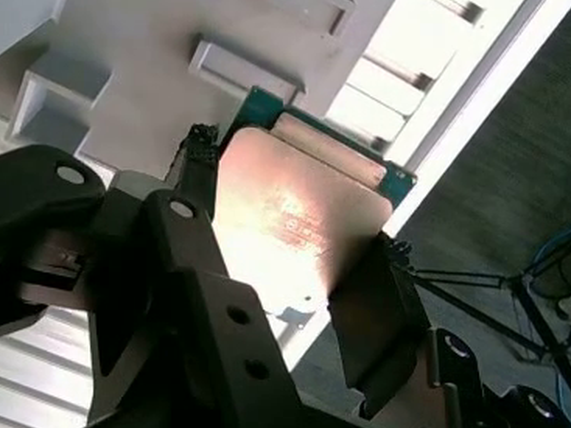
<question>how far between the spot at pixel [98, 8] and the spot at pixel [119, 389]
Report lengths in centimetres. Format: JSON</question>
<answer>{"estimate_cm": 25.2}</answer>
<question>What distance separates the spot at pixel [481, 394] from the camera in centimetres? Format: JSON</question>
<answer>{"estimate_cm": 10.4}</answer>
<question>Give the depth of the spot at pixel [73, 164] relative to the camera. Report lengths in centimetres. Format: JSON</question>
<answer>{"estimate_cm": 10.6}</answer>
